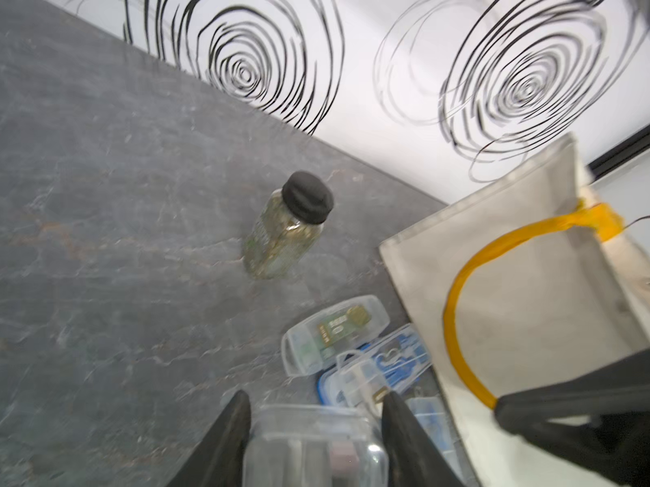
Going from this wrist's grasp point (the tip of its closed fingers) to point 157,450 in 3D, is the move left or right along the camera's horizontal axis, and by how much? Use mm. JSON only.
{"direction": "left", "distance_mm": 104}

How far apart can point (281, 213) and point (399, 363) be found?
0.661 ft

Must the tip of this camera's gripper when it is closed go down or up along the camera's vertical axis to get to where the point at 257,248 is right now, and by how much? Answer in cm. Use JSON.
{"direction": "up", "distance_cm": 4.7}

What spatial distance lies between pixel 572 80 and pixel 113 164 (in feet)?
2.374

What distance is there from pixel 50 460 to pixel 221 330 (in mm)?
113

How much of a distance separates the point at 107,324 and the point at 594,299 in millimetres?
398

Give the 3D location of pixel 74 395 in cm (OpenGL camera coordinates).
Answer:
(-15.3, -8.6, -16.0)

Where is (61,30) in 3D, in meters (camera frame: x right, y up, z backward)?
(-0.298, 0.225, -0.301)

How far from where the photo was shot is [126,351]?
185 mm

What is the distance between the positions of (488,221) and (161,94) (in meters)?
0.417

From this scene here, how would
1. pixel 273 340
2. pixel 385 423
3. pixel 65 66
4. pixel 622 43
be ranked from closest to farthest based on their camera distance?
pixel 385 423 → pixel 273 340 → pixel 65 66 → pixel 622 43

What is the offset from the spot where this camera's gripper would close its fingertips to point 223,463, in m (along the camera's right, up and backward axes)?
(-0.023, 0.000, 0.028)

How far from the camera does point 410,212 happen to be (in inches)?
20.97

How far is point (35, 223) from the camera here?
194 millimetres

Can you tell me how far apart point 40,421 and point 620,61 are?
2.771 ft

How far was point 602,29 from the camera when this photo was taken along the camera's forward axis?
447 mm

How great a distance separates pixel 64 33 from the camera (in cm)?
30.0

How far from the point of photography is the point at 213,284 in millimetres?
244

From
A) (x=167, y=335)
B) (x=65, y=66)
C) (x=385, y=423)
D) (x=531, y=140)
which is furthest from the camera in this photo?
(x=531, y=140)

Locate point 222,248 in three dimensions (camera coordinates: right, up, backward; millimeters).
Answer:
(-102, -5, -268)

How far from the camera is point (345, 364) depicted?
0.242m

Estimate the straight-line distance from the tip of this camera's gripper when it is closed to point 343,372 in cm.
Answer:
15.2

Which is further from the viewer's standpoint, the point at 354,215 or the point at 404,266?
the point at 354,215

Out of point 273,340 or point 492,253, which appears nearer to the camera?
point 273,340

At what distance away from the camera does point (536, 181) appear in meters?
0.284

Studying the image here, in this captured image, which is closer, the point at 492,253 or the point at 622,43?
the point at 492,253

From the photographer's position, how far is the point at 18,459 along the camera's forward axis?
0.137m
